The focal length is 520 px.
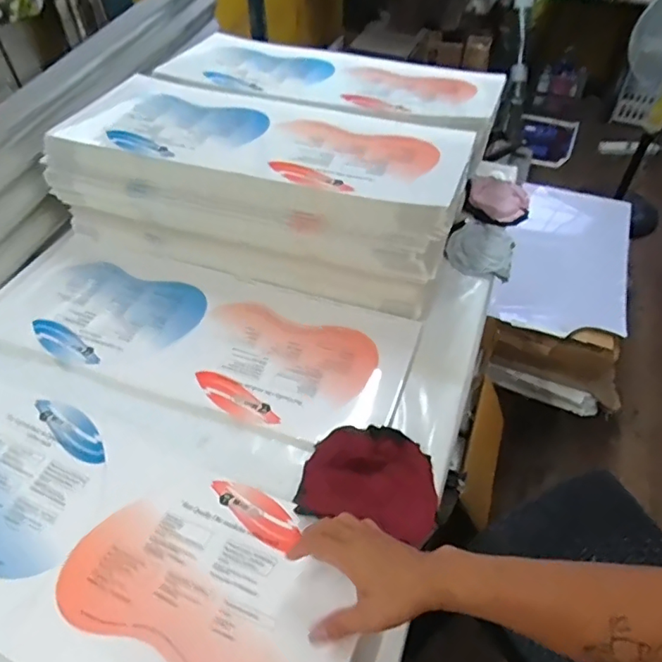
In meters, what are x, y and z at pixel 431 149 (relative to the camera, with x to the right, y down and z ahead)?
(0.169, -0.306, 0.876)

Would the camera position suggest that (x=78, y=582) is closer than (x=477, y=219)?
Yes

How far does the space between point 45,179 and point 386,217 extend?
25.49 inches

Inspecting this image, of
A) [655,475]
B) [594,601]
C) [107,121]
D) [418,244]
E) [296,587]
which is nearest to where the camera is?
[594,601]

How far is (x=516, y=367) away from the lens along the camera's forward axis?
62.23 inches

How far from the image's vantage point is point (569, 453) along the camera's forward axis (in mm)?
1474

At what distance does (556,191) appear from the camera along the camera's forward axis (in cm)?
191.7

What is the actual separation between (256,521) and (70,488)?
10.05 inches

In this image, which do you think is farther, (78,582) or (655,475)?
(655,475)

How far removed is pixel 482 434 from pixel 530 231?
1.077 meters

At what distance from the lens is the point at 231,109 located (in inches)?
38.07

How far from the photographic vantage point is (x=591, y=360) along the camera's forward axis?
4.864 feet

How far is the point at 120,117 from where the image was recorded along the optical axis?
0.939 m

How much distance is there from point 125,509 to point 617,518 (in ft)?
2.777

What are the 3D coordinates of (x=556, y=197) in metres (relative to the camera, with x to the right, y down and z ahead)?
(0.840, -0.498, 1.938)

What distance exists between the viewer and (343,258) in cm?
84.2

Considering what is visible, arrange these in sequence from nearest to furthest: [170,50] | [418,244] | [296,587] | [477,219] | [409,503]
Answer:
[296,587], [409,503], [418,244], [477,219], [170,50]

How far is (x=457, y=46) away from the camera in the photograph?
219.3 cm

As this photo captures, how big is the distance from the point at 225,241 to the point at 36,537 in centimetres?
51.8

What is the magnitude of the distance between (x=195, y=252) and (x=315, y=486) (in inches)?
19.31

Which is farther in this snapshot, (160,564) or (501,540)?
(501,540)

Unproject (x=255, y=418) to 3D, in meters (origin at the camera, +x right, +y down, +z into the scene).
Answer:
(-0.107, 0.125, 0.742)

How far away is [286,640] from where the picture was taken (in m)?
0.523
